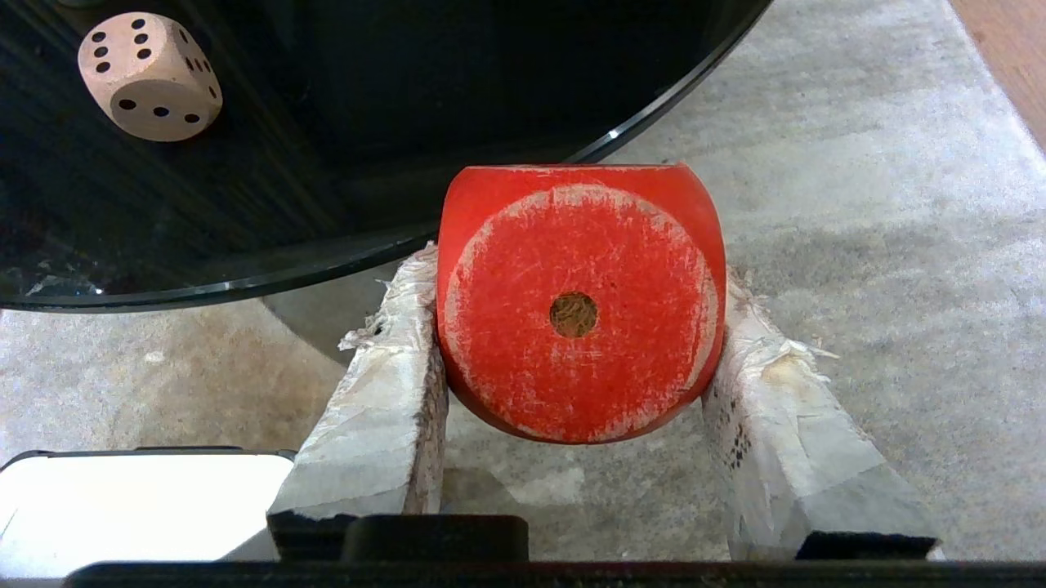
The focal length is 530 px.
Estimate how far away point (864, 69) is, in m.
0.82
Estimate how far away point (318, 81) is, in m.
0.32
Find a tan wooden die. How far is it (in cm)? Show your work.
Pixel: (149, 75)
Edge pixels: (102, 109), (198, 46)
Size in pixels = √((198 − 102)² + (109 − 46)²) = 115 px
Real size ≈ 6.2 cm
Distance from the camera = focal length × real size ÷ size in pixels = 530 × 6.2 ÷ 115 = 28.6 cm
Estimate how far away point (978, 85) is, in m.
0.80
